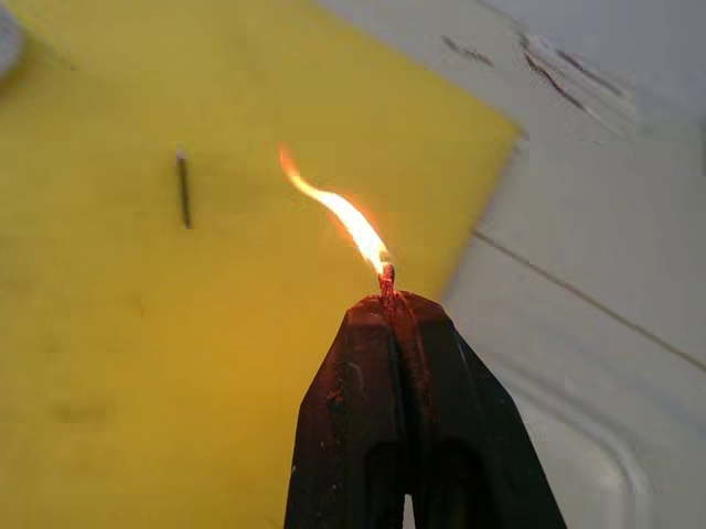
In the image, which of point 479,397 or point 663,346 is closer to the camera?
point 479,397

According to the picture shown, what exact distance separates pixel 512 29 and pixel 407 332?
0.480 metres

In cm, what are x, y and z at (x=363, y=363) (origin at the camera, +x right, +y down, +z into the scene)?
(0.2, 1.6, 6.9)

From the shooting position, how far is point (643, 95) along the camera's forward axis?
0.452 m

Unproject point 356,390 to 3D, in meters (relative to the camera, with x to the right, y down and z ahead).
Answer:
(0.001, 0.020, 0.065)

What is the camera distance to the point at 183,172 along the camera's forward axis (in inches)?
8.96

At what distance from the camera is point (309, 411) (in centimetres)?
6.6

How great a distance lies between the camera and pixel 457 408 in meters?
0.063

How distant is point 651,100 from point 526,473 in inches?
21.10

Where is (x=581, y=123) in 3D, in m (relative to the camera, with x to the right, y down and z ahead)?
(0.212, -0.127, 0.392)

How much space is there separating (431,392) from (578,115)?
16.56 inches

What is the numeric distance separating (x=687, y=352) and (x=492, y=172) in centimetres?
16.8

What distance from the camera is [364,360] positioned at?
70 millimetres

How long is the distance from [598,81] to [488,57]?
0.135 meters

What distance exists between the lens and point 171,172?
8.91 inches

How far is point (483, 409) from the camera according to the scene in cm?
6.4

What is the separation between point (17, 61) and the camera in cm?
24.4

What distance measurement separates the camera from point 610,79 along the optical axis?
0.451m
